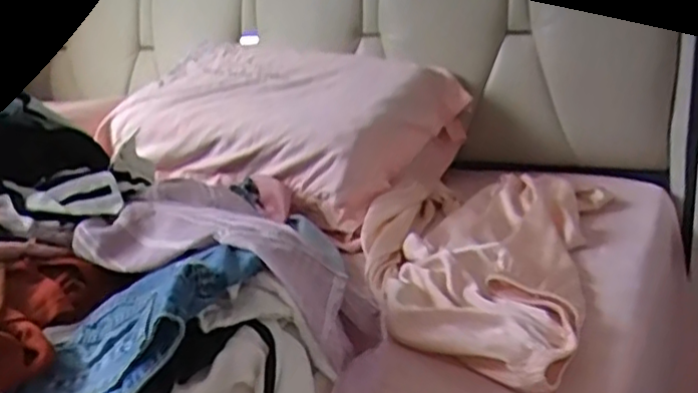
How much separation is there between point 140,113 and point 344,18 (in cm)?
54.9

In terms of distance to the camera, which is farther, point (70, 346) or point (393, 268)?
point (393, 268)

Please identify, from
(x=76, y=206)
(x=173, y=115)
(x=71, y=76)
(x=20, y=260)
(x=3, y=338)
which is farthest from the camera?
(x=71, y=76)

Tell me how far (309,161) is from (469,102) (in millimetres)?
463

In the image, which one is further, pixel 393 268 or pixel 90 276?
pixel 393 268

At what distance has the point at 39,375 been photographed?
604 millimetres

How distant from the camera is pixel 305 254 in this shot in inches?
26.37

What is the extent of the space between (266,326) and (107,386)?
0.449 ft

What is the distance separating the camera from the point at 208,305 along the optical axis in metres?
0.574

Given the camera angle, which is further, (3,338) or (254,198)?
(254,198)

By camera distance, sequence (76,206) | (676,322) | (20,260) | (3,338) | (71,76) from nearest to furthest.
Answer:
(3,338) → (20,260) → (76,206) → (676,322) → (71,76)

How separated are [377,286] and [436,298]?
96mm

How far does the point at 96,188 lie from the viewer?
907mm

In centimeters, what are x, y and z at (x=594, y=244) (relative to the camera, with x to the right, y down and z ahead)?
(36.8, 7.1, 102.6)

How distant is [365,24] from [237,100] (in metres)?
0.430

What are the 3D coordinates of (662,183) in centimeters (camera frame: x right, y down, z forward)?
(57.4, -2.3, 125.3)

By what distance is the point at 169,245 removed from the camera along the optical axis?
0.764 metres

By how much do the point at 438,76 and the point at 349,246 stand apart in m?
0.526

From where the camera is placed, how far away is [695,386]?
1.107 meters

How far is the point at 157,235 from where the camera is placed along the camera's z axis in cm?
81.2

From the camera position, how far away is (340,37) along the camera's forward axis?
169.6cm

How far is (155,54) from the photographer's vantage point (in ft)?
6.339

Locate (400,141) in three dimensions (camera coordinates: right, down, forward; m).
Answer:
(0.095, -0.101, 1.265)
